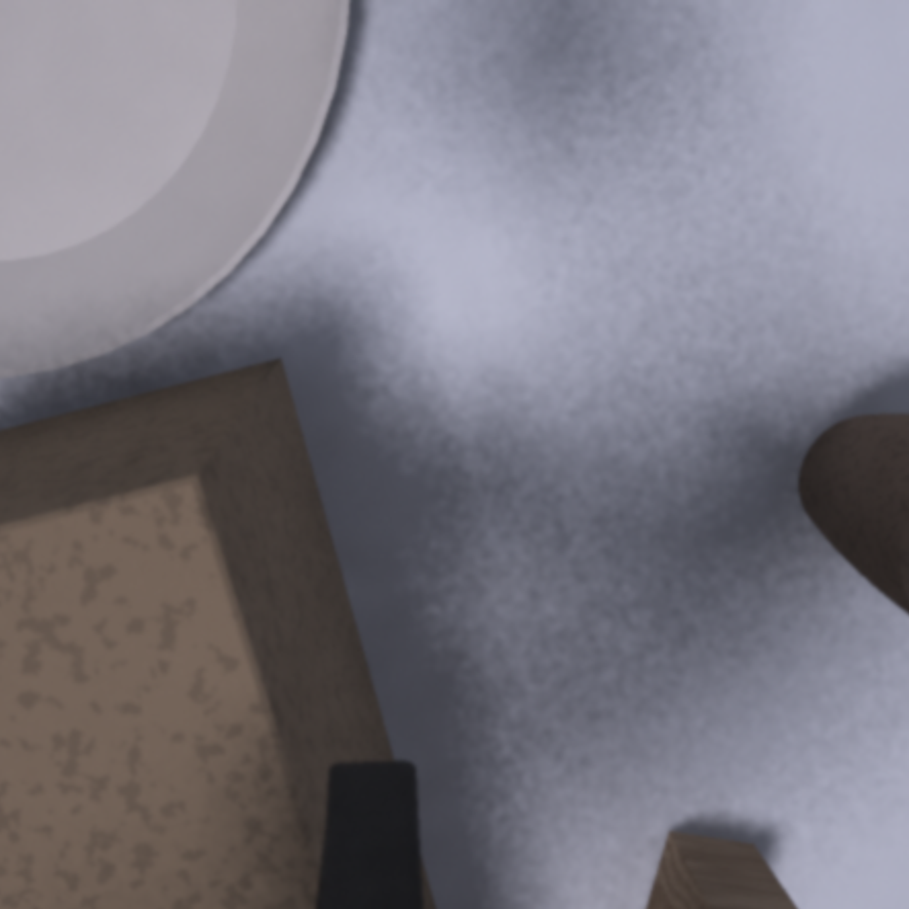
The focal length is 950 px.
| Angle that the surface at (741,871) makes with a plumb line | 0 deg |
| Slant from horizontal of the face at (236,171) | 37 deg |
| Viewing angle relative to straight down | 13 deg |
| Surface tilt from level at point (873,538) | 87 deg |
